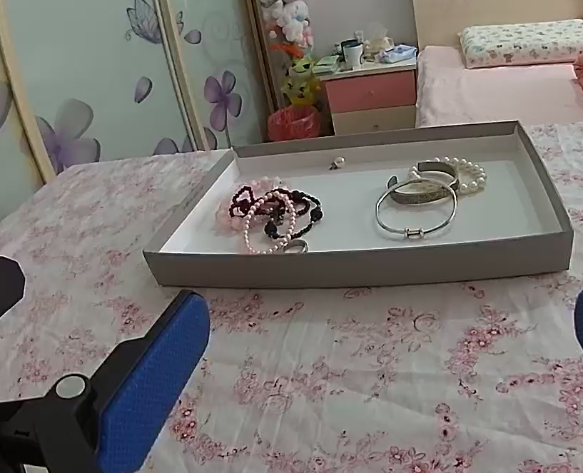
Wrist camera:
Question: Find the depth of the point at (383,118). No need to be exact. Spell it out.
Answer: Two hundred two centimetres

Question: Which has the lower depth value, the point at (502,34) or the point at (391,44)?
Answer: The point at (502,34)

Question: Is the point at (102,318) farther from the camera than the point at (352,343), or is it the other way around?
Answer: The point at (102,318)

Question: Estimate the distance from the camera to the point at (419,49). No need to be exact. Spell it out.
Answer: Two hundred centimetres

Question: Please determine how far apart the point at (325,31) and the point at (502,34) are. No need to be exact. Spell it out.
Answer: Ninety-six centimetres

